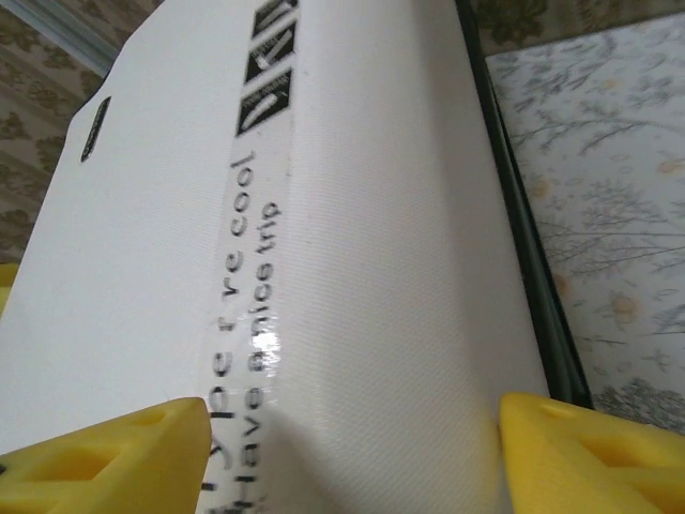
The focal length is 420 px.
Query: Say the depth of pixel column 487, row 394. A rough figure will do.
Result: About 10 cm.
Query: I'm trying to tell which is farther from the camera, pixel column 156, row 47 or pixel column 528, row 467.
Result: Pixel column 156, row 47.
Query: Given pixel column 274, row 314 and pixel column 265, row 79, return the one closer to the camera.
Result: Pixel column 274, row 314.
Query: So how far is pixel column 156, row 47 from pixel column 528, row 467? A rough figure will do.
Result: About 29 cm.
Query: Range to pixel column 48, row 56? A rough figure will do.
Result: About 67 cm.
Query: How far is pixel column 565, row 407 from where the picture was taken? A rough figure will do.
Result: About 8 cm.
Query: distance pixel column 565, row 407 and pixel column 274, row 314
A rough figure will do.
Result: About 7 cm.
